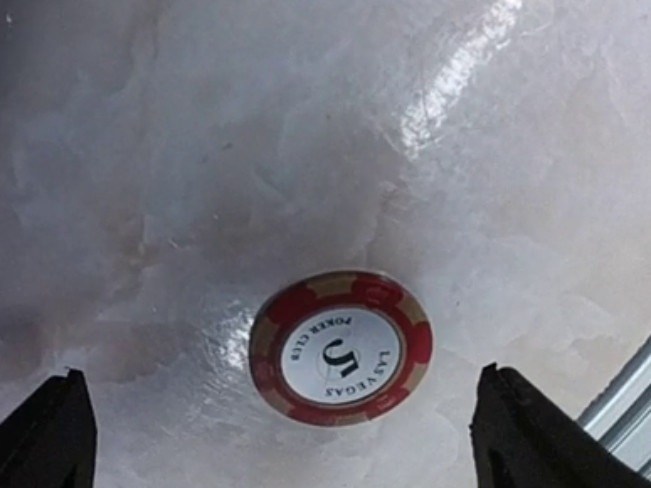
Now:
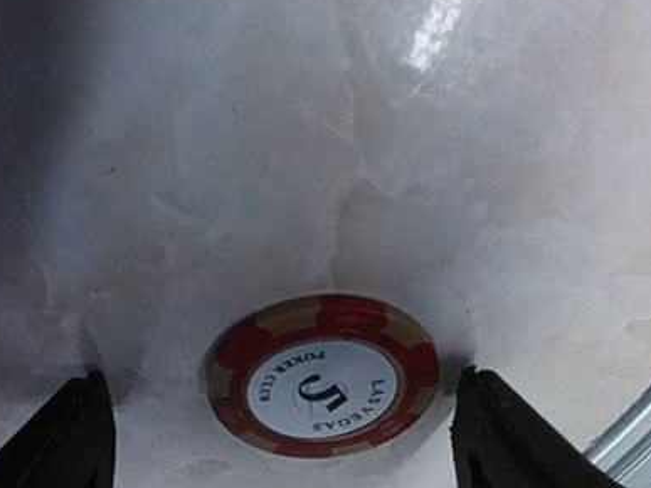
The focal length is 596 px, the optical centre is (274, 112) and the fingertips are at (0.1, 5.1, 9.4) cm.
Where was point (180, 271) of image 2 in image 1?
[257, 236]
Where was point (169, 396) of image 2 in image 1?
[213, 352]
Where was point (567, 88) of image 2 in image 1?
[544, 139]
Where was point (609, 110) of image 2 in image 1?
[571, 160]
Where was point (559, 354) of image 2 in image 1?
[520, 356]
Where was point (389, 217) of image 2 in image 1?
[414, 215]
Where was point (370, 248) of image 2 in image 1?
[397, 238]
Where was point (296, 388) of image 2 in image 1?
[322, 350]
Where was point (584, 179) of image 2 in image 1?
[550, 209]
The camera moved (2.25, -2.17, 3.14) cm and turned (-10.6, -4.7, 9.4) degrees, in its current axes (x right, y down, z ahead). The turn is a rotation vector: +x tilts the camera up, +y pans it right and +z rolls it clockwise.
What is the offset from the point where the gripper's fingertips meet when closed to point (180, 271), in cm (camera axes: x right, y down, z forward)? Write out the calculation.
Same point in image 1: (257, 236)
Lens distortion: small
With the camera's turn undone = (257, 236) rotated by (10.6, 4.7, -9.4) degrees = (317, 122)
Disparity in y = 122 − 271 = -149 px
Pixels from centre = 122 − 112 = 10 px
Depth = (focal length × move down − pixels from centre × move ahead) ÷ disparity = (596 × (-2.17) − 10 × 3.14) ÷ (-149) = (-1293.32 − 31.4) ÷ (-149) = -1324.72 ÷ (-149) = 8.9 cm
Right of the camera = (x − centre x) × depth ÷ focal length = (180 − 274) × 8.9 ÷ 596 = -1.4 cm
Down from the camera = (y − centre y) × depth ÷ focal length = (271 − 112) × 8.9 ÷ 596 = 2.4 cm
Offset = (right, down, depth) − fingertips = (-1.4, 2.4, 8.9) − (0.1, 5.1, 9.4) = (-1.5, -2.7, -0.5) cm
If I closed now, would that point be between the fingertips? no
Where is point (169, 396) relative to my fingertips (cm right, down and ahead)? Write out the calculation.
Same point in image 1: (213, 352)
Lens distortion: large, but it has little effect on this depth
With the camera's turn undone = (213, 352) rotated by (10.6, 4.7, -9.4) degrees = (293, 234)
Disparity in y = 234 − 396 = -162 px
Pixels from centre = 234 − 112 = 122 px
Depth = (focal length × move down − pixels from centre × move ahead) ÷ disparity = (596 × (-2.17) − 122 × 3.14) ÷ (-162) = (-1293.32 − 383.08) ÷ (-162) = -1676.4 ÷ (-162) = 10.3 cm
Right of the camera ≈ -2.0 cm
Down from the camera ≈ 5.4 cm
Offset = (right, down, depth) − fingertips = (-2.0, 5.4, 10.3) − (0.1, 5.1, 9.4) = (-2.1, 0.3, 0.9) cm
If I closed now, would that point be between the fingertips? maybe
